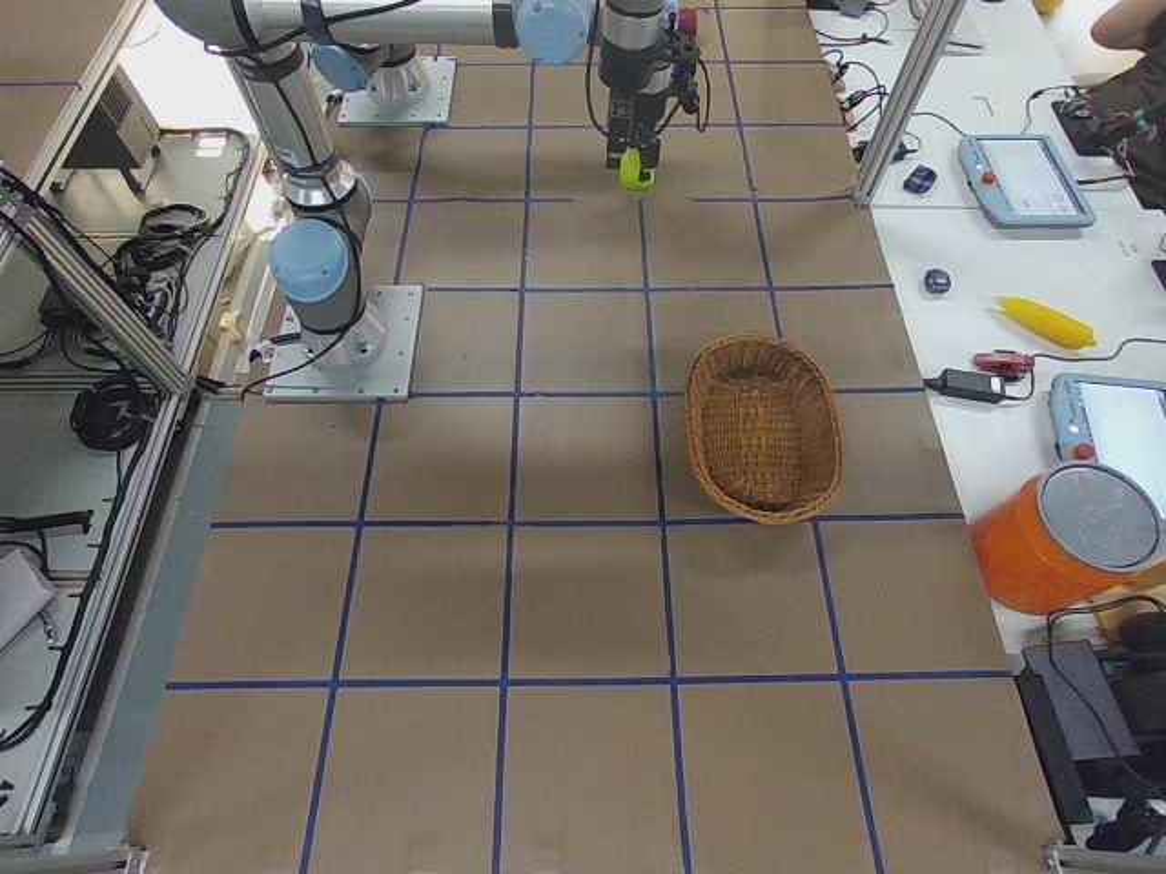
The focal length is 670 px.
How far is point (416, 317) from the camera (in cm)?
125.4
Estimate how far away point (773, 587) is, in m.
1.009
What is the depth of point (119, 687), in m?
1.707
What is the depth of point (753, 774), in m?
0.886
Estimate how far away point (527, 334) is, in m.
1.248
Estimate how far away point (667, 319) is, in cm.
126.3
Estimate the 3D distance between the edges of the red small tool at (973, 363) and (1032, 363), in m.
0.100
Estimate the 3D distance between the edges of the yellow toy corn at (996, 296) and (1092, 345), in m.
0.190
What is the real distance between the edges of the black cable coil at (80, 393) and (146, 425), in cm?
23.6
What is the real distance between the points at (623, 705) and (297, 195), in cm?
92.4
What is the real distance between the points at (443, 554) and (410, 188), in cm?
82.7
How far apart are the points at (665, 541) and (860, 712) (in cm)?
35.3
